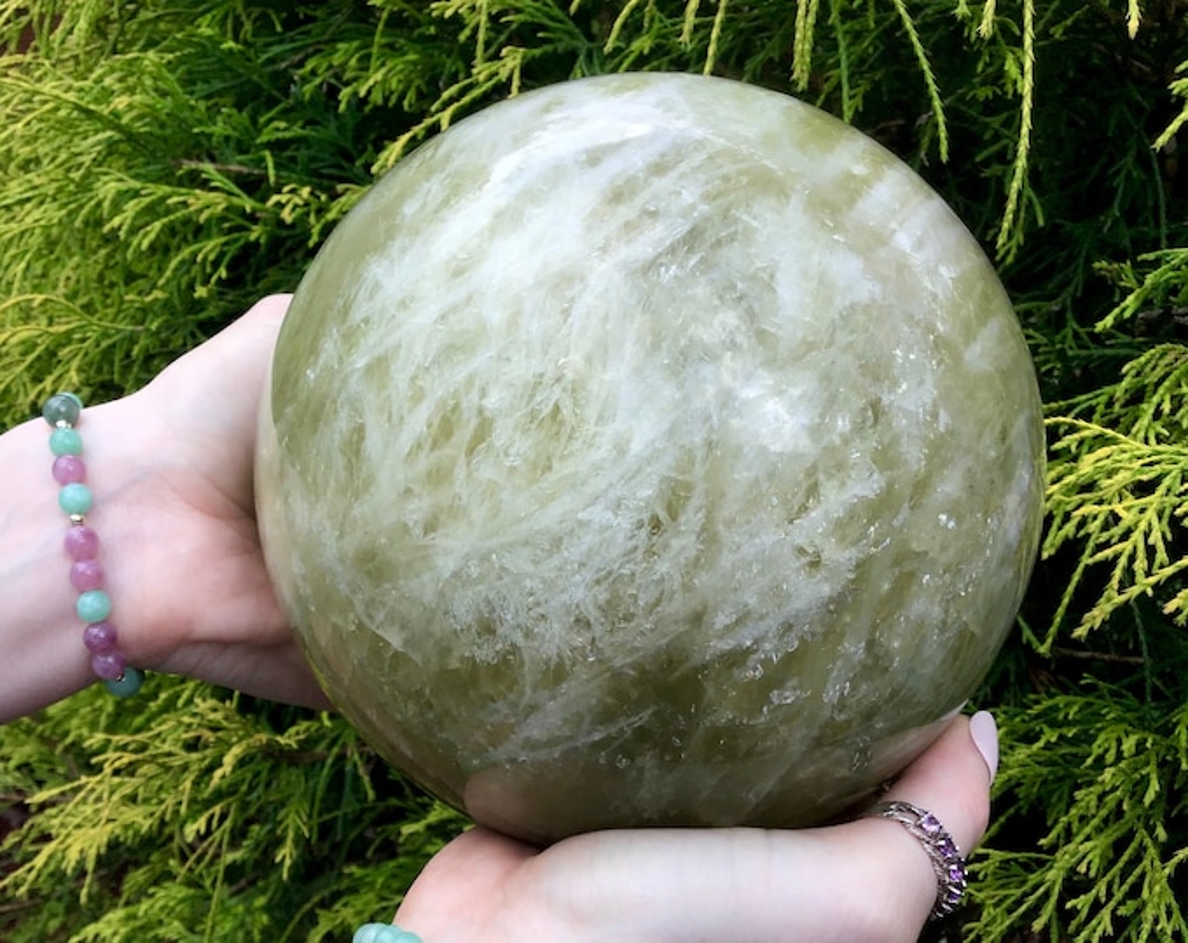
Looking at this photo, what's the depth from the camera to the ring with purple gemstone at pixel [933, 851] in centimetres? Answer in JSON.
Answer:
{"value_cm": 36.0}
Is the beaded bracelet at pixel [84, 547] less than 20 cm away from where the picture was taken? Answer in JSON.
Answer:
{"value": false}
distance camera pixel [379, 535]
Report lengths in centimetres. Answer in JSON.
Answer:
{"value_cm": 32.4}
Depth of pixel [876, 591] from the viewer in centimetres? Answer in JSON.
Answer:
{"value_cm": 31.9}
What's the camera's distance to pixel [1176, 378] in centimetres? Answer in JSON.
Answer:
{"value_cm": 44.8}
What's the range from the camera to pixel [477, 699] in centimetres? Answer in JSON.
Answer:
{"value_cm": 32.4}
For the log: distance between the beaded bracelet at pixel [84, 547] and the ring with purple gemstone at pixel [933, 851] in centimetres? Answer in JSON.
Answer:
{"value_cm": 19.3}
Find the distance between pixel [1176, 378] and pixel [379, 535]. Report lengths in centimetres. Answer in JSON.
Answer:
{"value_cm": 22.0}
